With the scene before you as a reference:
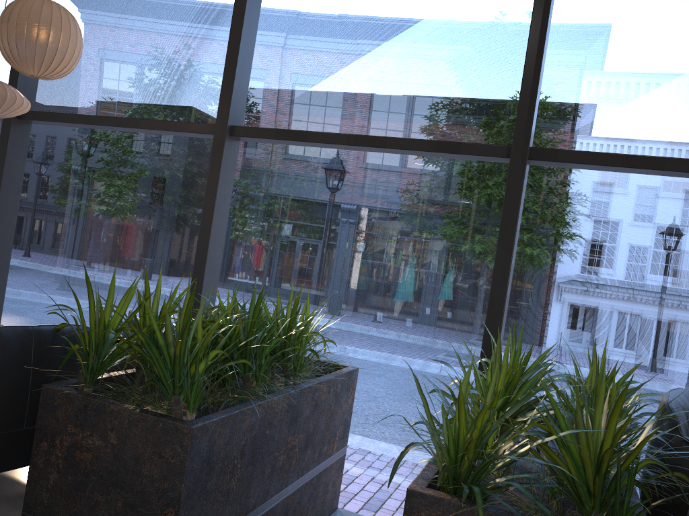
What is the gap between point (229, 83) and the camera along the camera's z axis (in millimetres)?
4243

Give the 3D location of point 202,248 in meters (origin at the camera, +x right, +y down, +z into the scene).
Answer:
(-1.01, -0.06, 4.24)

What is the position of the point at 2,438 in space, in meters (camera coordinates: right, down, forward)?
(-1.34, 0.70, 2.33)

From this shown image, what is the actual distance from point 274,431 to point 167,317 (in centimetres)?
81

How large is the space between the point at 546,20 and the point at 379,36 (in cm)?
111

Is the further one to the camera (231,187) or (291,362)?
(231,187)

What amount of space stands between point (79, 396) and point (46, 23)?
2.35 metres

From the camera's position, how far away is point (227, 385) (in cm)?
254

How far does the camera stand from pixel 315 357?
3.59 meters

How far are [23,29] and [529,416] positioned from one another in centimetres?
340

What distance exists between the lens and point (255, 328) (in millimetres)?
2709

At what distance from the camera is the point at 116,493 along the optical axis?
85.6 inches

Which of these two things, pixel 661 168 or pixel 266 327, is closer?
pixel 266 327

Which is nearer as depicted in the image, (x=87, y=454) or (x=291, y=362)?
(x=87, y=454)

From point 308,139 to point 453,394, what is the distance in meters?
2.47

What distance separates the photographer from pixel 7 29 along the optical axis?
343 cm

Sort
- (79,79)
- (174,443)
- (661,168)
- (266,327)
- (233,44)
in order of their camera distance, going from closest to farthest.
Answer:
(174,443)
(266,327)
(661,168)
(233,44)
(79,79)

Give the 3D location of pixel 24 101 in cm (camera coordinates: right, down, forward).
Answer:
(-208, -102, 388)

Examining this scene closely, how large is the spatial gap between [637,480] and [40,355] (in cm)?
227

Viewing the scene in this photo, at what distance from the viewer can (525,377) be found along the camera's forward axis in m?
2.80

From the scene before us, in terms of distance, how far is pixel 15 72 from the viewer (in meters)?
4.96

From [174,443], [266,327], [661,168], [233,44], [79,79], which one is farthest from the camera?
[79,79]

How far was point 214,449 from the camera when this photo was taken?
2.24 metres
